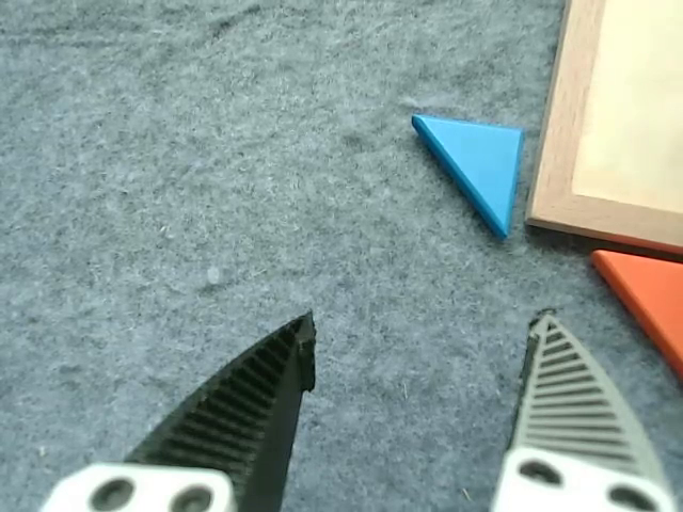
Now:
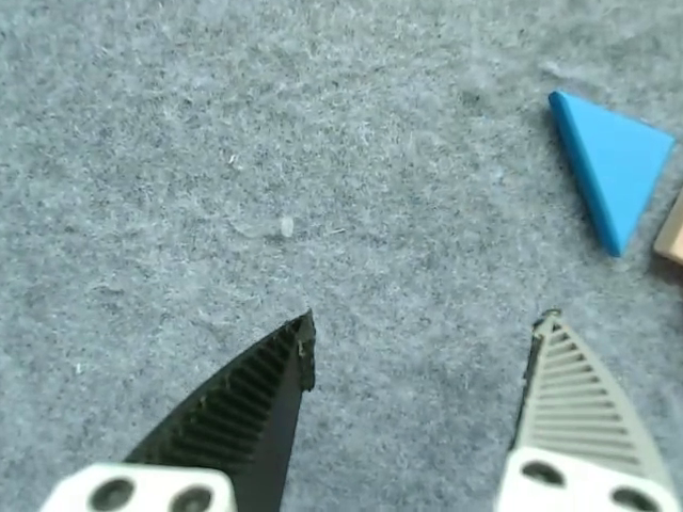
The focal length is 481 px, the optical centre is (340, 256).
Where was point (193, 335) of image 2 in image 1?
[144, 395]
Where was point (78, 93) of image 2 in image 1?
[38, 206]
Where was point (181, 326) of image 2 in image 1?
[133, 389]
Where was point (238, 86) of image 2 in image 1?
[162, 172]
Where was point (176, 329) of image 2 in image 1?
[129, 393]
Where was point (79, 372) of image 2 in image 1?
[43, 455]
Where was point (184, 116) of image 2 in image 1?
[122, 205]
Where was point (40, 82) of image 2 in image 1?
[8, 204]
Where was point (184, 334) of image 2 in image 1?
[136, 396]
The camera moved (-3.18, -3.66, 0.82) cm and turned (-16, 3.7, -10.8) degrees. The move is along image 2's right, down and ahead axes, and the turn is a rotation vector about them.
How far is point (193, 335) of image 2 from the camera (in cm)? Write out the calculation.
Same point in image 1: (144, 395)
Lens distortion: small
With the camera's turn undone = (144, 395) rotated by (16, -3.7, 10.8) degrees = (103, 218)
Parallax in y = 218 − 335 = -117 px
Pixels from centre = 218 − 256 = -38 px
Depth = (focal length × move down − pixels from centre × move ahead) ÷ parallax = (481 × (-3.66) − (-38) × 0.82) ÷ (-117) = (-1760.46 − (-31.16)) ÷ (-117) = -1729.3 ÷ (-117) = 14.8 cm
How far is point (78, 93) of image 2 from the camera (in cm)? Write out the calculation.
Same point in image 1: (38, 206)
Lens distortion: small
With the camera's turn undone = (38, 206) rotated by (16, -3.7, 10.8) degrees = (-8, -12)
Parallax in y = -12 − 93 = -105 px
Pixels from centre = -12 − 256 = -268 px
Depth = (focal length × move down − pixels from centre × move ahead) ÷ parallax = (481 × (-3.66) − (-268) × 0.82) ÷ (-105) = (-1760.46 − (-219.76)) ÷ (-105) = -1540.7 ÷ (-105) = 14.7 cm
